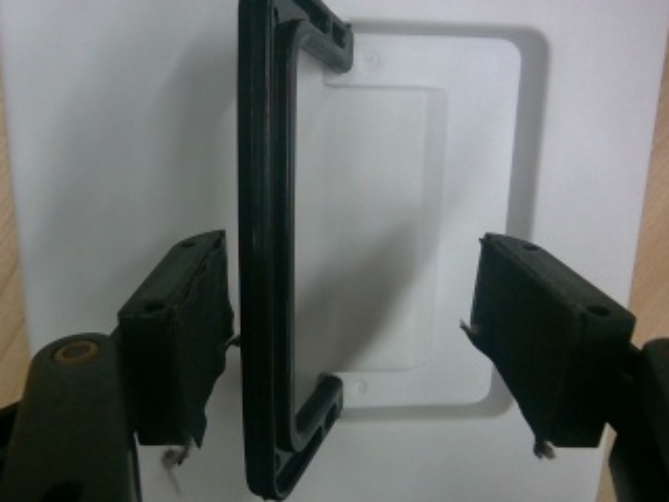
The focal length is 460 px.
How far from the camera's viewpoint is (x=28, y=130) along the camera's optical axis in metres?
0.117

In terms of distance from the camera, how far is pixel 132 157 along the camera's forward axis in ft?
0.397

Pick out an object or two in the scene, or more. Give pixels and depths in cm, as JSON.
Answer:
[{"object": "handle", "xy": [264, 260], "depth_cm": 8.1}, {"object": "lid", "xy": [120, 137], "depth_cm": 12.0}]

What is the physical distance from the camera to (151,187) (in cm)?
12.2

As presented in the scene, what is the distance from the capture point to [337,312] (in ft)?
0.450

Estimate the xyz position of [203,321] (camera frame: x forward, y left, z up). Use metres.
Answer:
(0.082, 0.024, -0.013)

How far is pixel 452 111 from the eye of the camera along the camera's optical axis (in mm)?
131

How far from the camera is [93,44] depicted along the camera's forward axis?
115 millimetres

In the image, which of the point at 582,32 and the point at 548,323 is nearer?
the point at 548,323

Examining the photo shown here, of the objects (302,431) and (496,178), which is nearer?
(302,431)

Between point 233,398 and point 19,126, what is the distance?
0.316 feet

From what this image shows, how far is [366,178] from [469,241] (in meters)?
0.035

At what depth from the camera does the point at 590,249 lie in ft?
0.423

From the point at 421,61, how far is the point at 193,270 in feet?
0.288

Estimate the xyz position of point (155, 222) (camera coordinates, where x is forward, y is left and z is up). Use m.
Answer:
(0.113, 0.045, 0.007)

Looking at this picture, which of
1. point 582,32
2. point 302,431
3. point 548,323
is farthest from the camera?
point 582,32

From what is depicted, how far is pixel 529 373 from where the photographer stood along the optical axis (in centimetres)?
8.2
